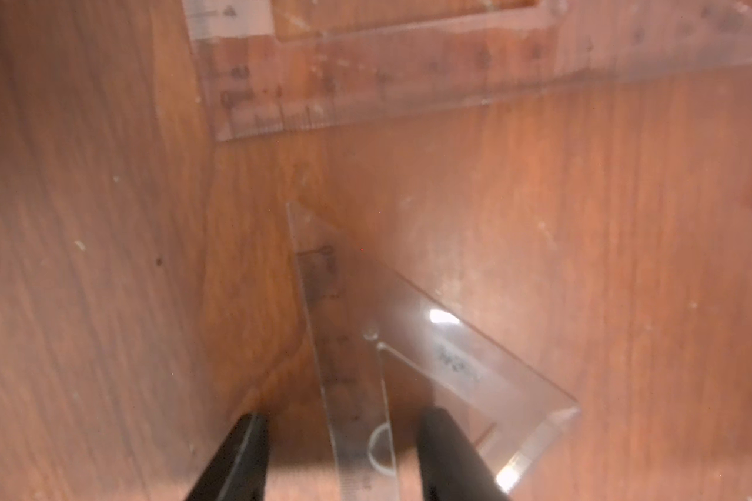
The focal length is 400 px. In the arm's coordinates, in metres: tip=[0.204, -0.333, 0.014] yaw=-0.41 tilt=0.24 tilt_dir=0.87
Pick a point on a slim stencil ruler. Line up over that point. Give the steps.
Slim stencil ruler: pixel (621, 19)
Going straight down, the gripper lands at: (348, 403)
Offset right in the picture ≈ 0.056 m
Offset up in the picture ≈ 0.084 m
Picture right, in the arm's axes = (cos(yaw), sin(yaw)) = (cos(-0.41), sin(-0.41)) = (0.917, -0.399)
Picture up, in the arm's axes = (-sin(yaw), cos(yaw)) = (0.399, 0.917)
Move = offset right * picture right + offset up * picture up = 0.056 * (0.917, -0.399) + 0.084 * (0.399, 0.917) = (0.085, 0.055) m
Target = tip + move = (0.204, -0.333) + (0.085, 0.055) = (0.289, -0.278) m
Distance to move = sqrt(0.085^2 + 0.055^2) = 0.101 m
Lined up to begin with (within 0.02 m)? 0.101 >= 0.02, so no
